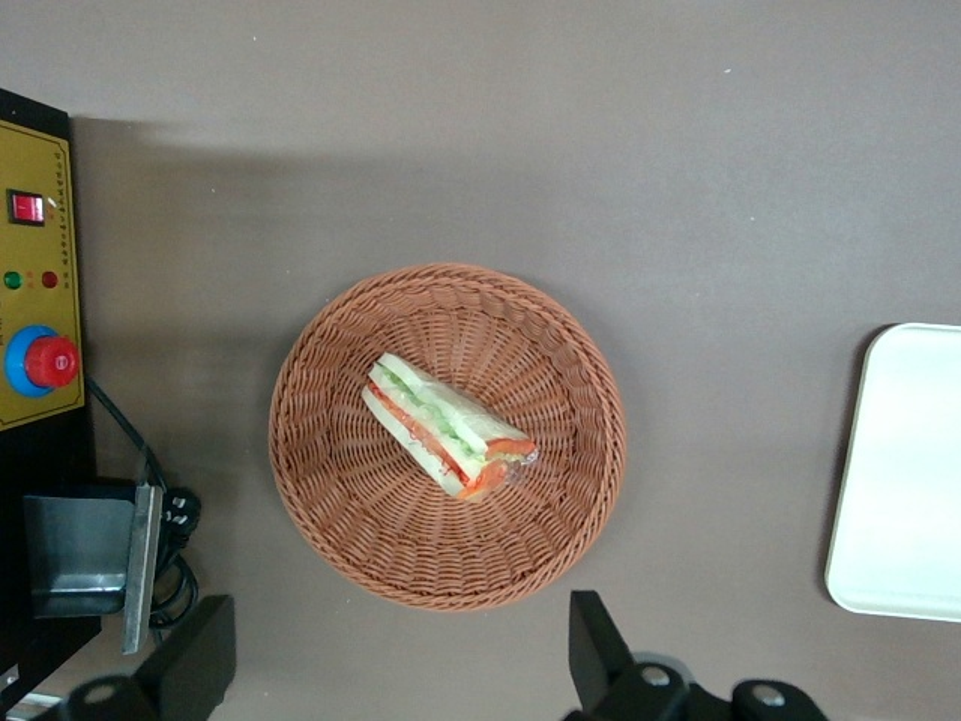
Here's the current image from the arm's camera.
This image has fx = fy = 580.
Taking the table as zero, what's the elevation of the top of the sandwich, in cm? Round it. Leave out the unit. 13
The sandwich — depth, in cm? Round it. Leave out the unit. 40
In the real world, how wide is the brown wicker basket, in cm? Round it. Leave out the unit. 29
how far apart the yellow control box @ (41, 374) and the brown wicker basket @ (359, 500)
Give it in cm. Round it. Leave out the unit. 28
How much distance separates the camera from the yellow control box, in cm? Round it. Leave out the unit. 46
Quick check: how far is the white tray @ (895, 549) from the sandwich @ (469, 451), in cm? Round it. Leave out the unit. 41
